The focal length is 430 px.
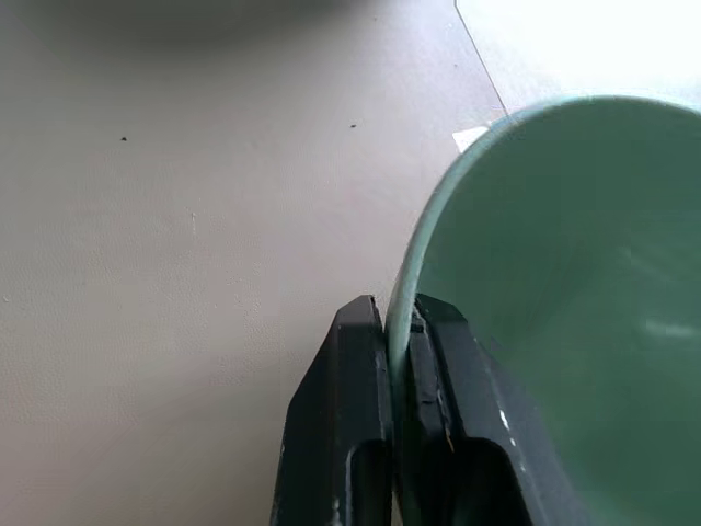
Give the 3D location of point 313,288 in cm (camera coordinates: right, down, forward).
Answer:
(-0.9, 0.8, 13.3)

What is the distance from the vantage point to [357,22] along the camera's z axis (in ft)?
0.57

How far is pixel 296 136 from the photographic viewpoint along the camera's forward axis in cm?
14.8

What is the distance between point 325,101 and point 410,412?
0.12m

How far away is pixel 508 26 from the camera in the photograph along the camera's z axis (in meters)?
0.20

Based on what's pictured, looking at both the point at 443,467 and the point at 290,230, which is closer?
the point at 443,467

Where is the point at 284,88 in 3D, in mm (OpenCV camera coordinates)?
(-21, -62, 153)

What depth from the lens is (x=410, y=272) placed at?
0.245 ft

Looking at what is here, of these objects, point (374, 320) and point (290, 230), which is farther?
point (290, 230)

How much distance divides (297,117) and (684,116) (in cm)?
10.9

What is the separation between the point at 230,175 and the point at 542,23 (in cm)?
17.9

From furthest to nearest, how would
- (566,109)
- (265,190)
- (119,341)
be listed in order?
(265,190)
(119,341)
(566,109)

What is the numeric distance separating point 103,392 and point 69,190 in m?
0.06

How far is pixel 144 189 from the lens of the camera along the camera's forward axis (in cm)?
12.9

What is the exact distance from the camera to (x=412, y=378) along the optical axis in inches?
2.66

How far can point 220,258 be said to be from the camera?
129 millimetres

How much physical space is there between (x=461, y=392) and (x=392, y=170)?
0.354ft

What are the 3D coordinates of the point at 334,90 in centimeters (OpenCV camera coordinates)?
(-0.3, -6.4, 15.9)

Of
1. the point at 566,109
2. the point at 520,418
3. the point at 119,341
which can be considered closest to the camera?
the point at 520,418

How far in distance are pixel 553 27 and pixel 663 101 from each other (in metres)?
0.15

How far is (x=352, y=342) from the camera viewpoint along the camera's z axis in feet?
0.22

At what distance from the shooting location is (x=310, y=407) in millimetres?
63

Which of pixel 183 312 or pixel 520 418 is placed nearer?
pixel 520 418
